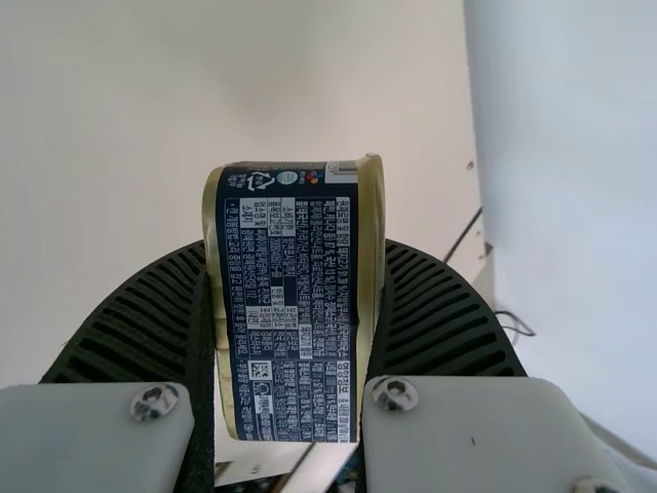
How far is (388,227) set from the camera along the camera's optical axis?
0.526 meters

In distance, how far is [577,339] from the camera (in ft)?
3.413

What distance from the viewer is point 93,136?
0.213 metres

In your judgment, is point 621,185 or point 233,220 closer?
point 233,220

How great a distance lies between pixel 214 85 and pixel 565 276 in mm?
845

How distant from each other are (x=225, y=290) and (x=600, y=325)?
1.032 m

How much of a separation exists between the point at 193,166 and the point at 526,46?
40.5cm

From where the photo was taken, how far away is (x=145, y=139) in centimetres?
23.5

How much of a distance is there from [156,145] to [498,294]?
1143 mm

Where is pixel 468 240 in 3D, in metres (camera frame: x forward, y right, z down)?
(0.817, 0.286, 0.001)

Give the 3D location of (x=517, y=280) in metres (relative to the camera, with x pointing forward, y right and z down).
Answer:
(1.030, 0.489, 0.105)

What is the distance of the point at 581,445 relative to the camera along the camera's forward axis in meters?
0.060

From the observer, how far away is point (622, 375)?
0.930 meters

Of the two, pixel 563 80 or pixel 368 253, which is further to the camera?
pixel 563 80

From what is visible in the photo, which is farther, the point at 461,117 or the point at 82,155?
the point at 461,117

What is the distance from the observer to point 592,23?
38.4 cm

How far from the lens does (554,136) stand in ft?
1.784

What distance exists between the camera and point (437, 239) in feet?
2.241

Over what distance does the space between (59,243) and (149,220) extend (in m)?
0.053

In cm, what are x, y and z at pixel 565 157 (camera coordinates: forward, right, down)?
(56.5, 33.7, -11.7)

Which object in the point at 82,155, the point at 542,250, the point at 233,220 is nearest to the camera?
the point at 233,220

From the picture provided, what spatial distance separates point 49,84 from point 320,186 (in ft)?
0.541

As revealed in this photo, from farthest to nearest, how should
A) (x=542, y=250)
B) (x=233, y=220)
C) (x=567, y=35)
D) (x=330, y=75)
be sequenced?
(x=542, y=250) → (x=567, y=35) → (x=330, y=75) → (x=233, y=220)
